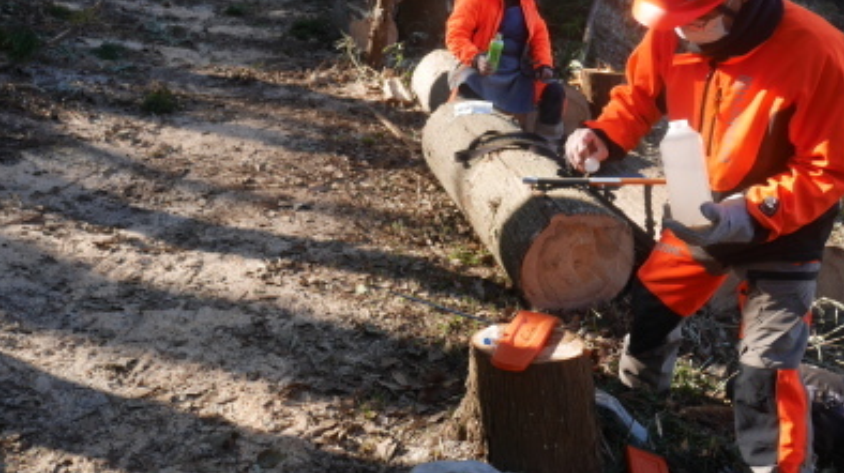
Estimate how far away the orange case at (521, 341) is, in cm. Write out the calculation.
Endpoints: (537, 312), (508, 370)
Physical span ≈ 24.3 cm
Span in the image = √((537 − 508)² + (370 − 312)²) = 65 px
Focal length ≈ 820 px
Depth = focal length × physical span / span in the image = 820 × 24.3 / 65 = 306.6 cm
